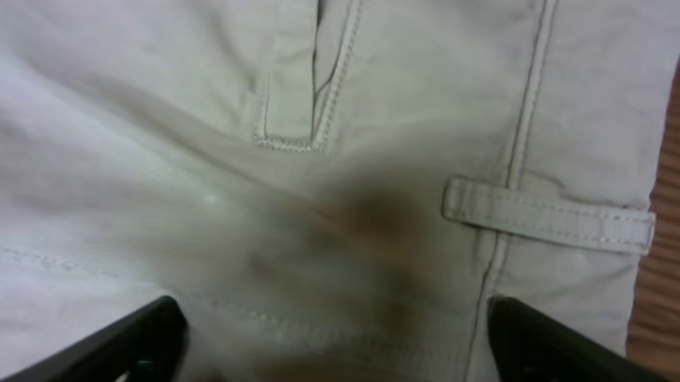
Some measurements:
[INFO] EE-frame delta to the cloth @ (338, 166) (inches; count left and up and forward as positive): [0.0, 1.3, 1.1]
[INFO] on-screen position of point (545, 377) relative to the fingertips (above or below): below
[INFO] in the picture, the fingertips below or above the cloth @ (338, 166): below
